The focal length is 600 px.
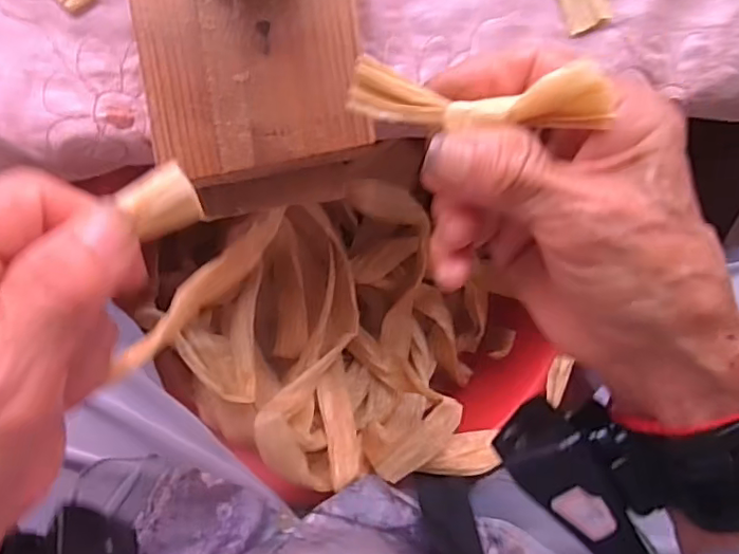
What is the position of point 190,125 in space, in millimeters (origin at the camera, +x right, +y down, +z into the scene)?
(-70, -59, 232)

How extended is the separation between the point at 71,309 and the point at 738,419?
19.5 centimetres

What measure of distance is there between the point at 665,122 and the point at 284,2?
0.147 metres

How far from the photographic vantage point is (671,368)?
190mm

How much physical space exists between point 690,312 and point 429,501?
227mm

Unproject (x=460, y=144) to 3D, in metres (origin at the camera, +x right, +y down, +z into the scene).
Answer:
(0.027, -0.040, 0.183)

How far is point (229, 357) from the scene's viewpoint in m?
0.365

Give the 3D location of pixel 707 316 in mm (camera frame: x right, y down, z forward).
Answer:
(97, 11, 178)

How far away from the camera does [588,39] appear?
30.0 centimetres

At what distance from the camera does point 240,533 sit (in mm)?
300

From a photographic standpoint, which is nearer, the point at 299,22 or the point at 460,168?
the point at 460,168

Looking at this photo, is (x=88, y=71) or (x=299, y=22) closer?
(x=299, y=22)

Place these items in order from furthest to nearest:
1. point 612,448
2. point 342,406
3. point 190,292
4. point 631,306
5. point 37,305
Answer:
point 342,406 → point 190,292 → point 612,448 → point 631,306 → point 37,305

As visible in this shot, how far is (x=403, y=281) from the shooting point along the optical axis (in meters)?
0.431

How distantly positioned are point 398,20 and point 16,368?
222 mm

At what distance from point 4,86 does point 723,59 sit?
13.32 inches

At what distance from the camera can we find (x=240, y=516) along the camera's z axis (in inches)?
12.17

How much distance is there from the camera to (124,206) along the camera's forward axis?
16.4 cm

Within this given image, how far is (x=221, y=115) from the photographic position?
23.5 centimetres

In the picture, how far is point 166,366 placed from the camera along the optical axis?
1.235 feet

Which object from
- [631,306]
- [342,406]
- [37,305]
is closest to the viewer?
[37,305]

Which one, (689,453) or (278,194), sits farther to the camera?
(278,194)

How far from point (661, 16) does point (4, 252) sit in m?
0.310
